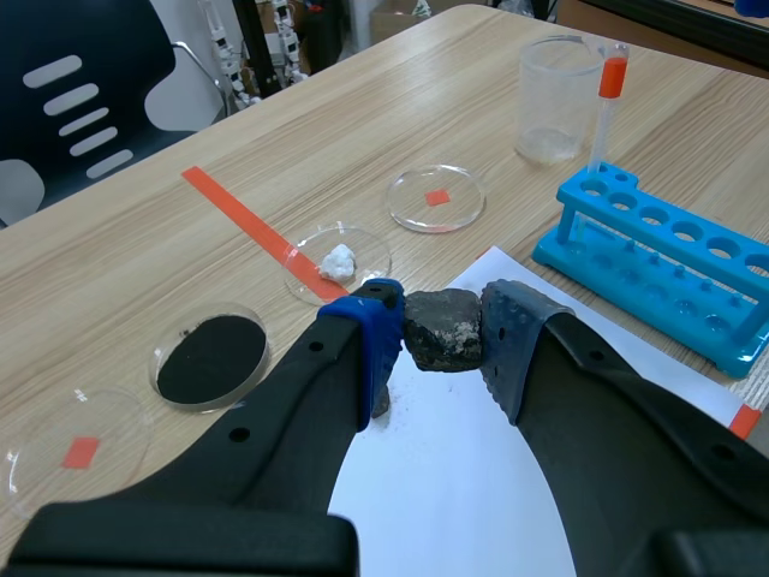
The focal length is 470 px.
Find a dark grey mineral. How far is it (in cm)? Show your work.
Position in the image: (441, 323)
Endpoints: (442, 290), (442, 370)
Span in pixels = 370 - 290 = 80 px
Real span: about 2.4 cm
Distance from the camera = focal length * real span / span in pixels = 470 * 2.4 / 80 = 14.1 cm
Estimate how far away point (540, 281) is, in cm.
37.1
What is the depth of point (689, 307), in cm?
32.8
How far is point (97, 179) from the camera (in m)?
1.064
